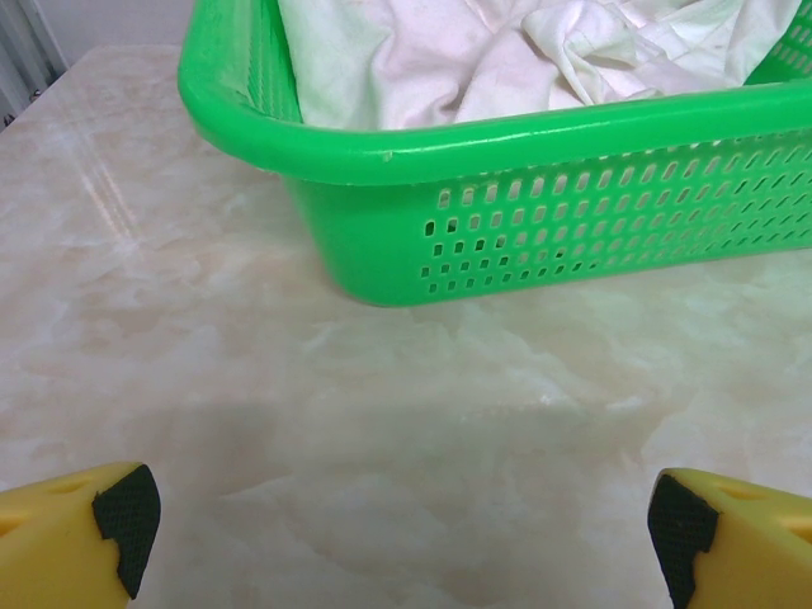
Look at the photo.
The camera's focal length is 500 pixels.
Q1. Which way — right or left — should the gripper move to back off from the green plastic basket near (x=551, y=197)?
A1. Left

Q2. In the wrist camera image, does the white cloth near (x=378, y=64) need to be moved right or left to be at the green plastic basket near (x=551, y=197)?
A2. Right

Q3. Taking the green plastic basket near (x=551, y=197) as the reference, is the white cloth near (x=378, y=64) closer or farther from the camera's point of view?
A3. Farther

